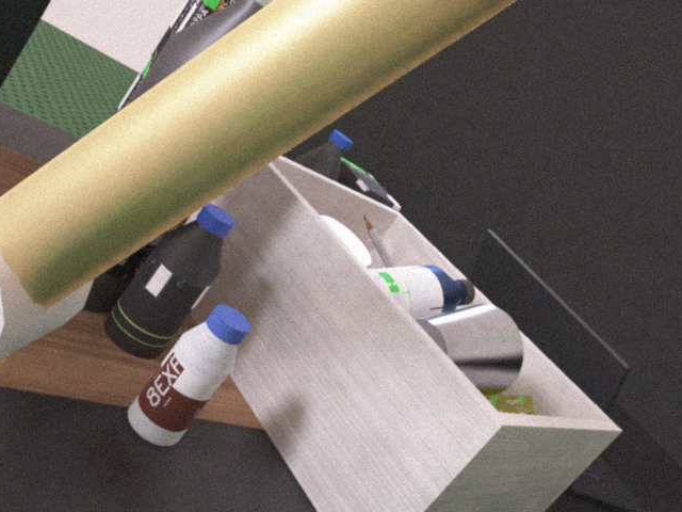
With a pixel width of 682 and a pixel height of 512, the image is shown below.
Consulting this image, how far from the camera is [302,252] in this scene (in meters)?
0.665

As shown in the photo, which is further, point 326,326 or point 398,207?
point 398,207

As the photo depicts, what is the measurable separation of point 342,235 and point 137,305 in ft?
0.885

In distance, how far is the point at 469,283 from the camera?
809 mm

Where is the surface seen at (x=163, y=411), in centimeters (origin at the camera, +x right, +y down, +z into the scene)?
(-12.9, 11.3, 52.5)

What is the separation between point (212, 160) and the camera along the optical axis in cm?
23.3

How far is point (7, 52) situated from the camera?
81.98 inches

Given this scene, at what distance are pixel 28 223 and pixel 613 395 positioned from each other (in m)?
0.840

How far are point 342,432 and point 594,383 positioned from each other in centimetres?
49.3

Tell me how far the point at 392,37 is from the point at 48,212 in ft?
0.419

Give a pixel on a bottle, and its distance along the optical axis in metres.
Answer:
(169, 285), 0.590 metres

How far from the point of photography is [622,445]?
147.4 centimetres

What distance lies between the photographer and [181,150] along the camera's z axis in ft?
0.758

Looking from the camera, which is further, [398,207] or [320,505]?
[398,207]

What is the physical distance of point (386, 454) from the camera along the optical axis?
566mm

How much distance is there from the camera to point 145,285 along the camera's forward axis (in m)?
0.596

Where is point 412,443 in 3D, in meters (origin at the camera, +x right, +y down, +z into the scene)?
(0.056, 0.145, 0.554)

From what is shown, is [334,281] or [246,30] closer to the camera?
[246,30]
